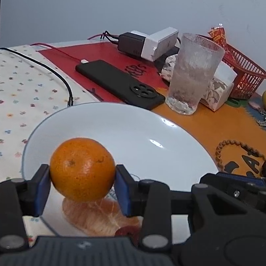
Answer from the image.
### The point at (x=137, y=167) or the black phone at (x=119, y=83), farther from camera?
The black phone at (x=119, y=83)

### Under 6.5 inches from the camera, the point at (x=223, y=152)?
No

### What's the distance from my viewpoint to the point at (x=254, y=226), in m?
0.07 meters

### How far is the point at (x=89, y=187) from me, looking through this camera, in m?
0.13 meters

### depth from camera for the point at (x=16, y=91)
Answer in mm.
337 millimeters

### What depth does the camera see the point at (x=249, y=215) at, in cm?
7 centimeters

